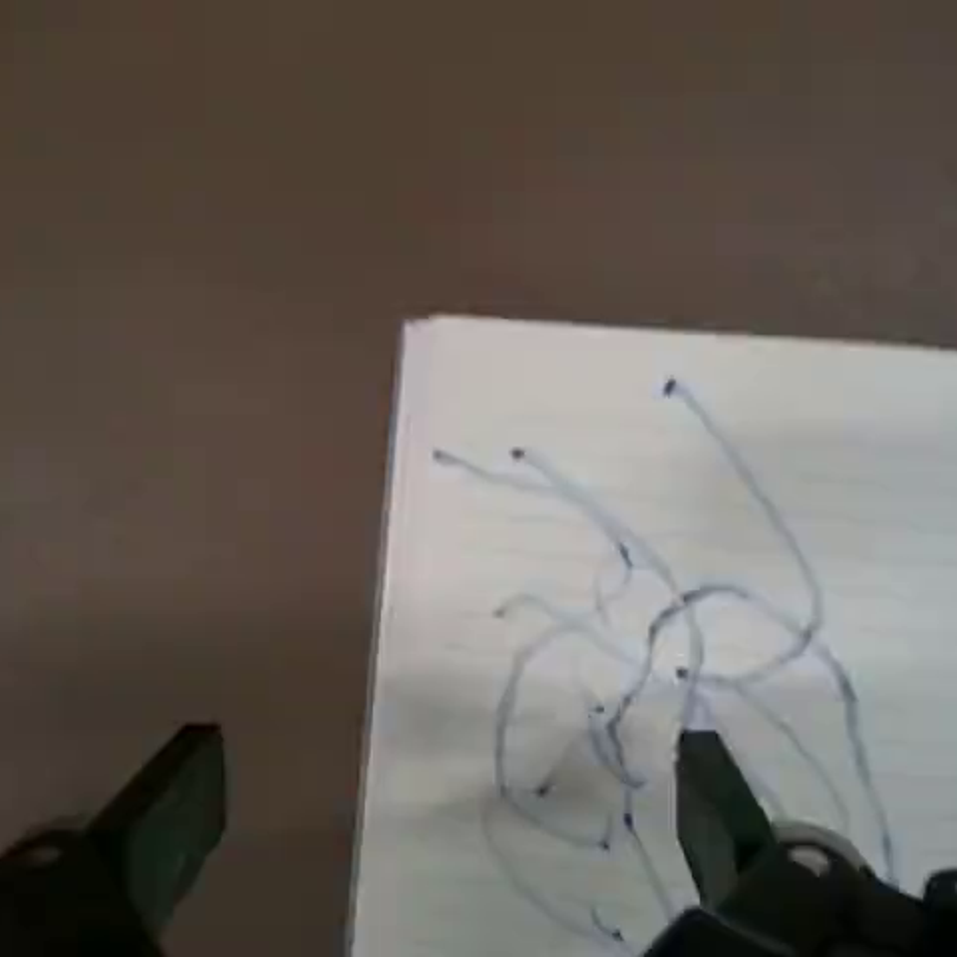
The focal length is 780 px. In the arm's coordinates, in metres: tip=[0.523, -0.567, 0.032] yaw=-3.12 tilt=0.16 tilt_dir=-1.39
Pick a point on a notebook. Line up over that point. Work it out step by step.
Notebook: at (844, 557)
Spot straight below the gripper: (466, 706)
Gap right in the image ≈ 0.085 m
Gap up in the image ≈ 0.035 m
Image right, in the arm's axes = (cos(yaw), sin(yaw)) = (cos(-3.12), sin(-3.12)) = (-1.000, -0.022)
Image up, in the arm's axes = (-sin(yaw), cos(yaw)) = (0.022, -1.000)
Move = gap right × image right + gap up × image up = 0.085 × (-1.000, -0.022) + 0.035 × (0.022, -1.000) = (-0.084, -0.037) m
Target = tip + move = (0.523, -0.567) + (-0.084, -0.037) = (0.439, -0.604) m
Distance to move = √((-0.084)² + (-0.037)²) = 0.092 m
Lined up before the move (within 0.02 m)? 0.092 ≥ 0.02, so no
